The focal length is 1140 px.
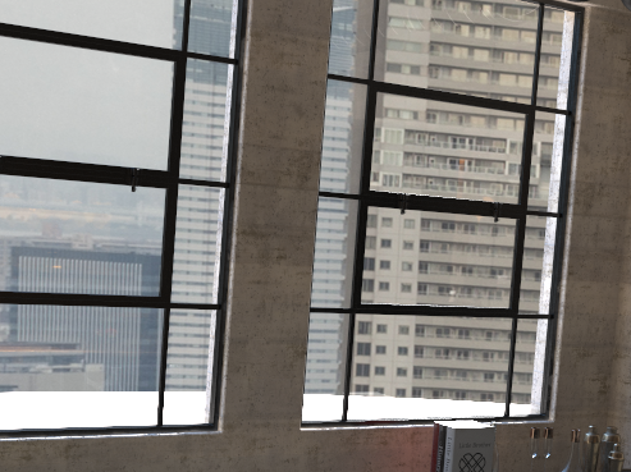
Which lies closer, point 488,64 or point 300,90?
point 300,90

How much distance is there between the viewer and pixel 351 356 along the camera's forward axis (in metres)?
6.23

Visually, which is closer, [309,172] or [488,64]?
[309,172]

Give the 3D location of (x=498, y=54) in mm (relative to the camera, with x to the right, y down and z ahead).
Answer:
(1066, -1054, 6638)

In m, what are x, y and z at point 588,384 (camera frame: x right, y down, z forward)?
(1.71, 0.93, 7.03)

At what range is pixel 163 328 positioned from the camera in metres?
5.69

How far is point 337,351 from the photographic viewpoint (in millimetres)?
6197

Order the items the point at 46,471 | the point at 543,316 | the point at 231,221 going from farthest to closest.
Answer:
the point at 543,316, the point at 231,221, the point at 46,471

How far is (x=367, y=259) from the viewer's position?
626cm

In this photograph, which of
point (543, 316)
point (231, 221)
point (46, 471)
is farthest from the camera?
point (543, 316)

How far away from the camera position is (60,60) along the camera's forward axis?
538cm

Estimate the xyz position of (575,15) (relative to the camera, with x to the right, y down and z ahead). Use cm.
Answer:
(157, -133, 691)

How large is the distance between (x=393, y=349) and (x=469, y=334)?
1.75 feet

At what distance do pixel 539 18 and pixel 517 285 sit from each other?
62.7 inches

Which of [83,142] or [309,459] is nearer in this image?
[83,142]

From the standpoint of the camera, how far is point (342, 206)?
20.2ft

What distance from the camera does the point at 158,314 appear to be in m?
5.67

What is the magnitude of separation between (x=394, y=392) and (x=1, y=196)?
8.02 ft

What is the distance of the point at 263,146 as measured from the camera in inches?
230

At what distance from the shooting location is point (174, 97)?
18.6 feet

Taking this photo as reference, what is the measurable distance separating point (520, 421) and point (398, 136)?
1.92 m

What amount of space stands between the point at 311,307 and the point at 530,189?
5.37 ft

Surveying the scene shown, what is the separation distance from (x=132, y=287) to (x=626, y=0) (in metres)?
2.89
